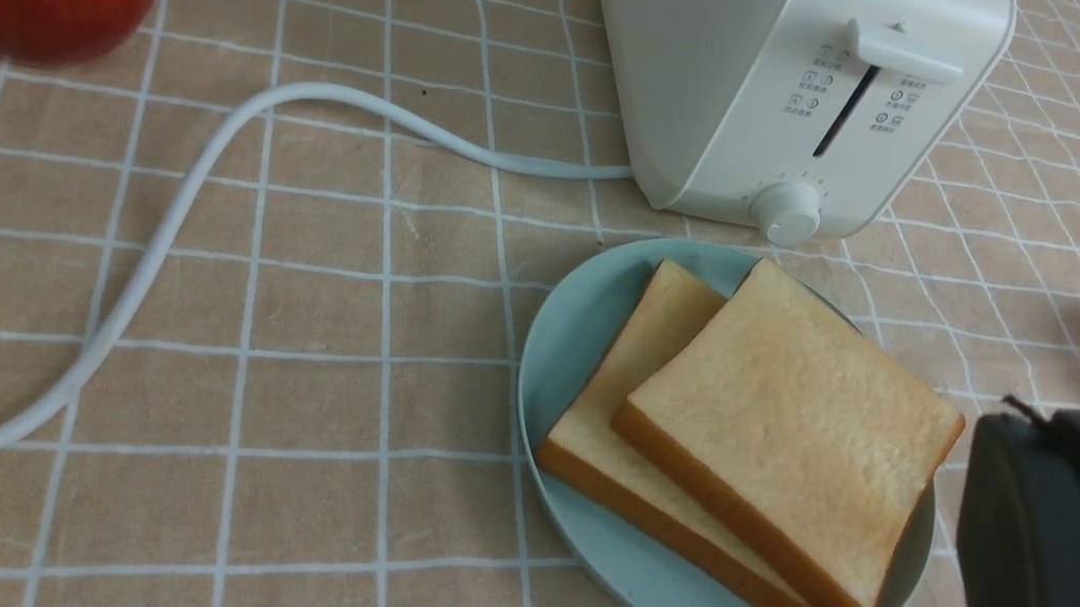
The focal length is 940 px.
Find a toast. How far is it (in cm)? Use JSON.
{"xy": [794, 427], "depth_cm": 36.1}
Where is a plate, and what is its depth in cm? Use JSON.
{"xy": [641, 572], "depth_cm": 33.9}
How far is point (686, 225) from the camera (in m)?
0.456
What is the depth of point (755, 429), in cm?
35.3
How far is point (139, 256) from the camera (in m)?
0.333
